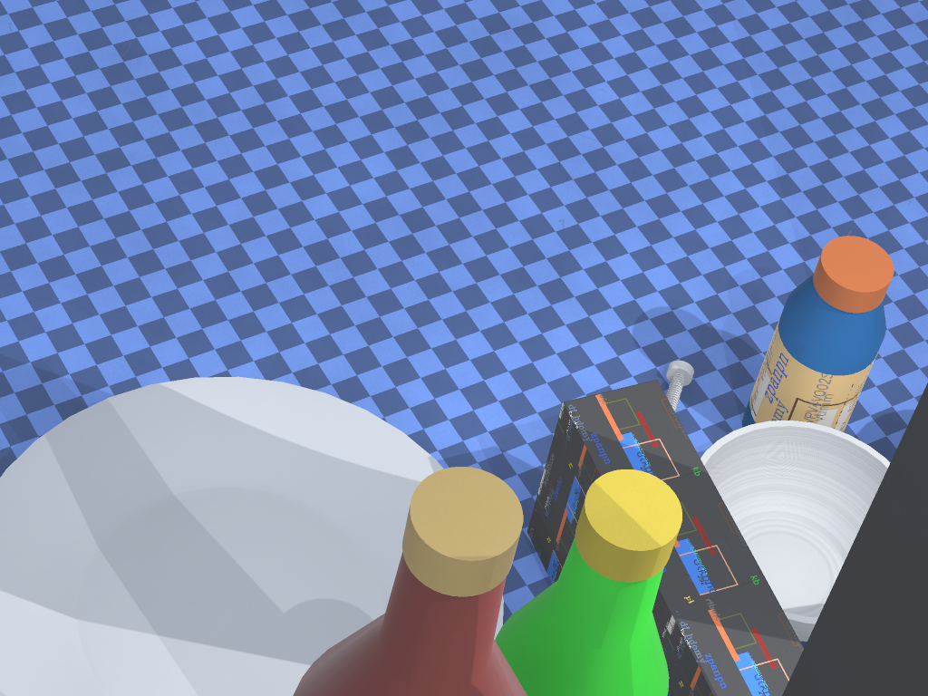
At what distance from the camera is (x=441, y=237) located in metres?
1.089

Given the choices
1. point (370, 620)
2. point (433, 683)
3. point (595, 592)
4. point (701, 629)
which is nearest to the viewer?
point (433, 683)

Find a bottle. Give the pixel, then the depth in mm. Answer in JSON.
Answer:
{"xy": [826, 339], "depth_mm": 969}

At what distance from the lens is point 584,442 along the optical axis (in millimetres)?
911

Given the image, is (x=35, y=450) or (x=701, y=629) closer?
(x=701, y=629)

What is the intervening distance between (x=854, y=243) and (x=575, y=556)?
0.285 meters

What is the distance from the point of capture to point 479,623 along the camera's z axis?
2.107ft

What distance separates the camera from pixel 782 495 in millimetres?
1008

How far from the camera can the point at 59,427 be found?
969mm

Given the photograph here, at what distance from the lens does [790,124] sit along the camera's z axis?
1.167 meters

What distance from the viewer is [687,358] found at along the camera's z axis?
41.88 inches

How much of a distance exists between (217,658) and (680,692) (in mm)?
183

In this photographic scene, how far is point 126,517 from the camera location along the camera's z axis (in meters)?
0.964

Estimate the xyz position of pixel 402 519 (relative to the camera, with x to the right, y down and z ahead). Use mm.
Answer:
(-25, 70, 973)

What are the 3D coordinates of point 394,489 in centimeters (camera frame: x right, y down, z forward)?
(-2.9, 5.8, 98.0)

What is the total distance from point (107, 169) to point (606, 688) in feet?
1.419

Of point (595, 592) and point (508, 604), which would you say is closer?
point (595, 592)

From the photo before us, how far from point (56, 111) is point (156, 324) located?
0.135 meters
